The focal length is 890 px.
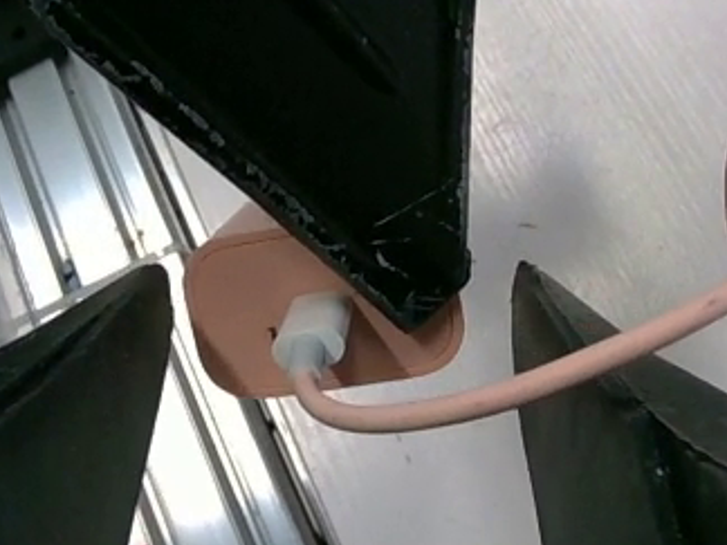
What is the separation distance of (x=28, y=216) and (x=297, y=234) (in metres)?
0.269

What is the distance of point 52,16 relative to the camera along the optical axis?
0.301 feet

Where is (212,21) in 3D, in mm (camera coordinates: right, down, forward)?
(-18, -30, 103)

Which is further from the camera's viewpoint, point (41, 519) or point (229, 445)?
point (229, 445)

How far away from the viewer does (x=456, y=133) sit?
12.0 cm

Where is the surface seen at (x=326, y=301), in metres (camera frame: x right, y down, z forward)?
(-0.006, 0.004, 0.134)

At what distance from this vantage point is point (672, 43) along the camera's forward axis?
1.092ft

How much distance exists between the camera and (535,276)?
0.140 metres

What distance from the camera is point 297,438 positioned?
0.320m

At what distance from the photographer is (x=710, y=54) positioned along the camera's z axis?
32.9 cm

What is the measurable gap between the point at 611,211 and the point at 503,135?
50 mm

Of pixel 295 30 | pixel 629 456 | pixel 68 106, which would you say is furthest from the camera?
pixel 68 106

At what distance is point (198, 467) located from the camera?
1.056 ft

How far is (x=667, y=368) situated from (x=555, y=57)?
0.850ft

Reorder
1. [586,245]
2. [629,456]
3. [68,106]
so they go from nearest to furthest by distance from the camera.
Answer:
[629,456], [586,245], [68,106]

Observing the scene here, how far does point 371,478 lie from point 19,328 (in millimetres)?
148

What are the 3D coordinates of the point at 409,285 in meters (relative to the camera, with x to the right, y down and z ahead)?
(0.007, 0.002, 0.128)

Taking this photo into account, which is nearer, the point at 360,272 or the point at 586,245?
the point at 360,272

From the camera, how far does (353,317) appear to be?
0.138 meters

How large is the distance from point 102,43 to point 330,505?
0.790 feet

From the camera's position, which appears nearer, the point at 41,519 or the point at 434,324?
the point at 41,519

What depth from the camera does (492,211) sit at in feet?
1.076

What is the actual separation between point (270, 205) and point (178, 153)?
24.9cm
